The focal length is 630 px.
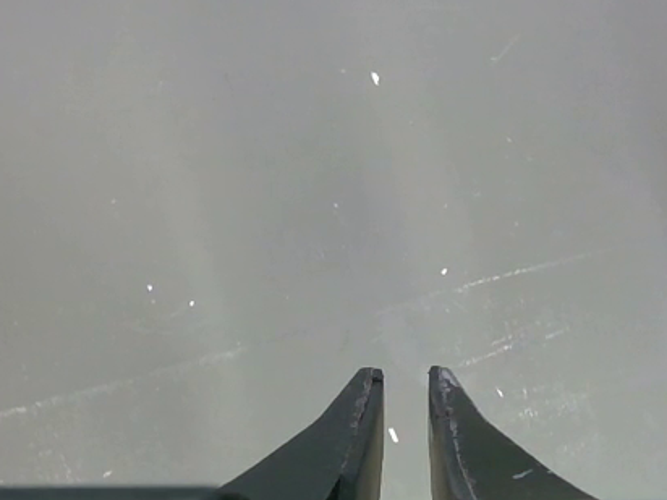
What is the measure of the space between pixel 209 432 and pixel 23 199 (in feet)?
0.469

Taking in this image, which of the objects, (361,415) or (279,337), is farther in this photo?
(279,337)

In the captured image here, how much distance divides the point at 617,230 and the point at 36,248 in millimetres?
301

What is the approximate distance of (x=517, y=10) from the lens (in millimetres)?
345

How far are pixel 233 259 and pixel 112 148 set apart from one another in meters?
0.079

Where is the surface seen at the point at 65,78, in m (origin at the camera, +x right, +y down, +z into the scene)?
(-0.128, -0.082, 0.325)

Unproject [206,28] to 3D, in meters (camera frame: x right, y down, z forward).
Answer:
(-0.062, -0.110, 0.331)

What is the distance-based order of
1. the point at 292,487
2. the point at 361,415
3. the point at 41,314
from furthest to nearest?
the point at 41,314, the point at 361,415, the point at 292,487

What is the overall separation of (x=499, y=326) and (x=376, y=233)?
83 mm

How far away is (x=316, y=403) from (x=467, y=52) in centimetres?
20.2

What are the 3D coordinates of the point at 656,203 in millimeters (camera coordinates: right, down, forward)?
(183, -27, 344)

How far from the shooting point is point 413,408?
0.327 meters

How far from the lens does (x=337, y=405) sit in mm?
115

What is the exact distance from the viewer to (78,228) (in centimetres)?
32.0

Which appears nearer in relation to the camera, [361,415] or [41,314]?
[361,415]

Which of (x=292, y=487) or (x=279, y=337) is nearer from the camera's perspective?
(x=292, y=487)

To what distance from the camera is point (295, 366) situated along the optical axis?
0.324m

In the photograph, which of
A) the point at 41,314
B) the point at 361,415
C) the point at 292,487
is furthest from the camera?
the point at 41,314

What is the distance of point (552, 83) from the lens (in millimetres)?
344

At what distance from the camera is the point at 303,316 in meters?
0.326

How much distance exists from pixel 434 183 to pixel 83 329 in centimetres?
19.0

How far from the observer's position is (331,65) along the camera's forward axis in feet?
1.099

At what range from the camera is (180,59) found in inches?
12.97
